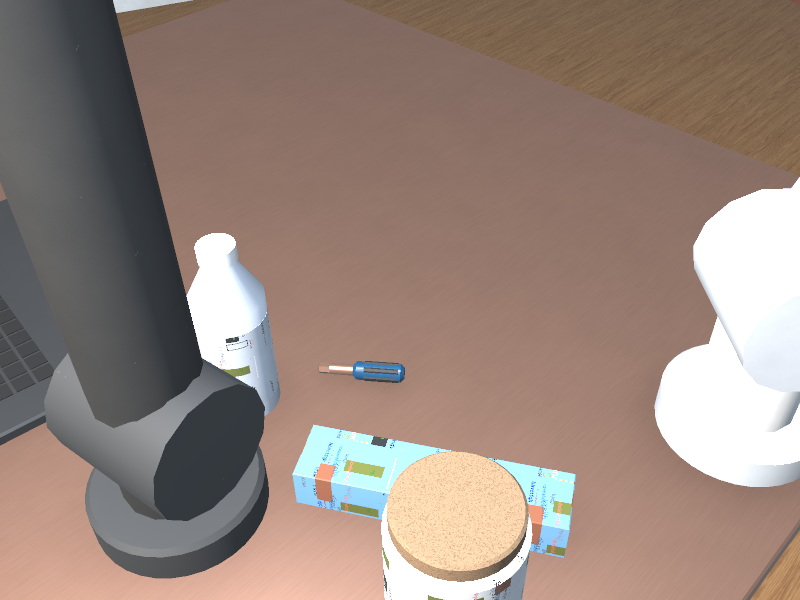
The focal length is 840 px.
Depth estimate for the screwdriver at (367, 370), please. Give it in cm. 72.7 centimeters
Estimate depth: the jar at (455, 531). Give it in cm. 47.1 centimeters
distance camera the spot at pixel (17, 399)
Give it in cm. 71.2 centimeters
